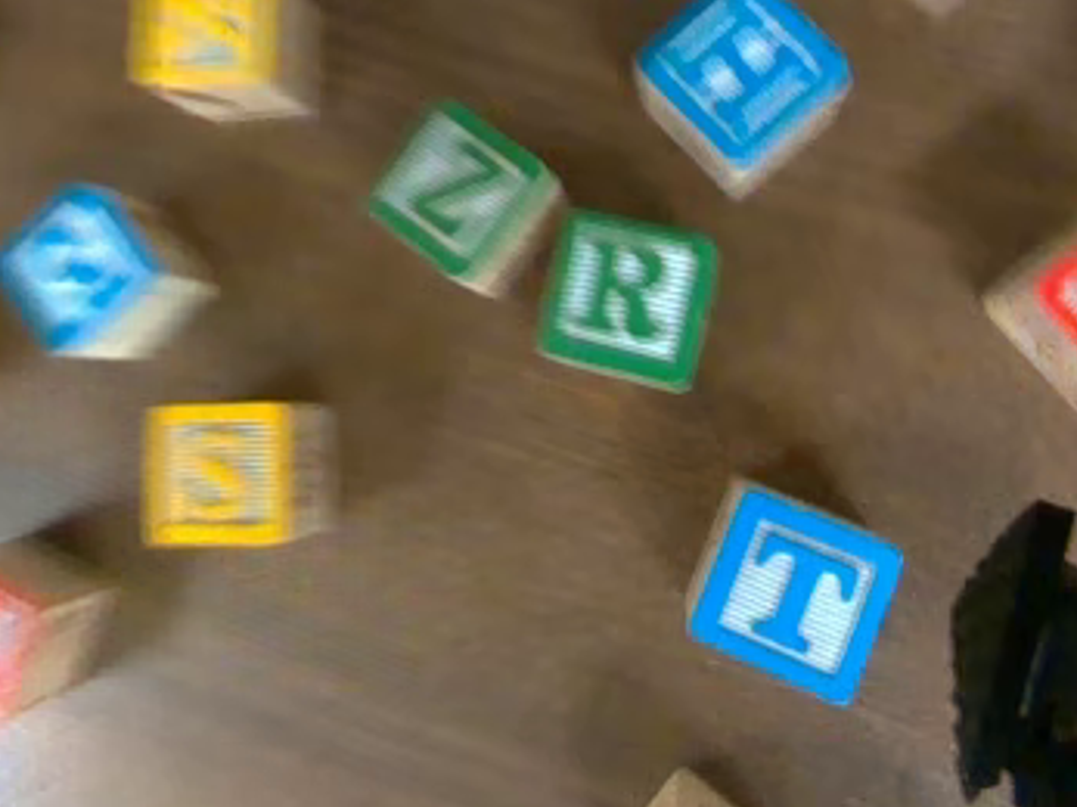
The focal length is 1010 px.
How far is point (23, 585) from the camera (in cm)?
23.8
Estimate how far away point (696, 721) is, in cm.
21.7
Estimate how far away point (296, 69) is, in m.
0.248
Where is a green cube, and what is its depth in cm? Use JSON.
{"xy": [628, 293], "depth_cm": 20.2}
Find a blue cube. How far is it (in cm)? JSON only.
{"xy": [796, 578], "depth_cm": 18.8}
